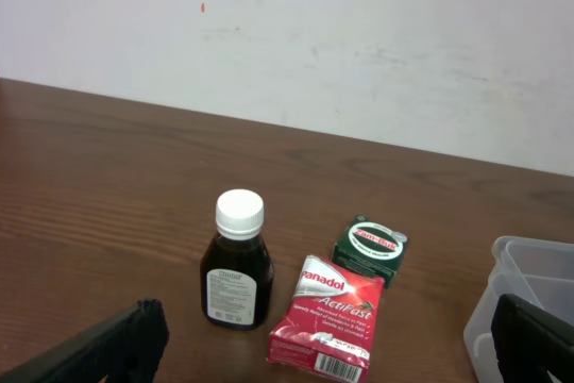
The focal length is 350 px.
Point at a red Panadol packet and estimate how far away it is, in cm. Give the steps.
Pixel: (322, 335)
Endpoints: (290, 308), (373, 331)
Apparent size = √((373 - 290)² + (331 - 308)²) = 86 px
Real size ≈ 6.1 cm
Distance = focal length · real size / apparent size = 350 · 6.1 / 86 = 24.8 cm
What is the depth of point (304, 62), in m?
0.552
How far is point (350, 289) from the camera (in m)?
0.274
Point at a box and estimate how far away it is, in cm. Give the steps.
Pixel: (369, 249)
Endpoints: (341, 235), (400, 263)
Apparent size = √((400 - 341)² + (263 - 235)²) = 65 px
Real size ≈ 6.2 cm
Distance = focal length · real size / apparent size = 350 · 6.2 / 65 = 33.4 cm
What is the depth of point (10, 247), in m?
0.296
